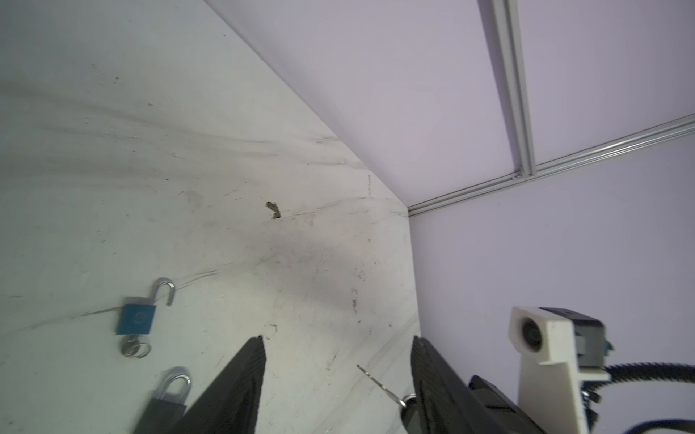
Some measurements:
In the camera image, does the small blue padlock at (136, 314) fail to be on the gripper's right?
Yes
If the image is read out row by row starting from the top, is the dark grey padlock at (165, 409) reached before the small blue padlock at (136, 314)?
No
